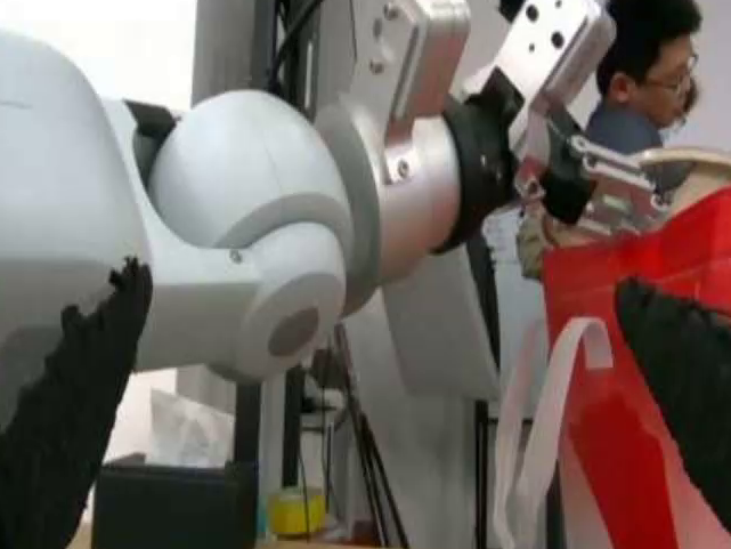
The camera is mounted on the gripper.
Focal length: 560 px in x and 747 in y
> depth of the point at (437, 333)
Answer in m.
about 2.05m
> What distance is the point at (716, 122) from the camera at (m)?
about 2.93m
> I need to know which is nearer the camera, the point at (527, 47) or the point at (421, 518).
the point at (527, 47)
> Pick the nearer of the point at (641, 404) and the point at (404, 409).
the point at (641, 404)
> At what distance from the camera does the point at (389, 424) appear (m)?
about 3.06m
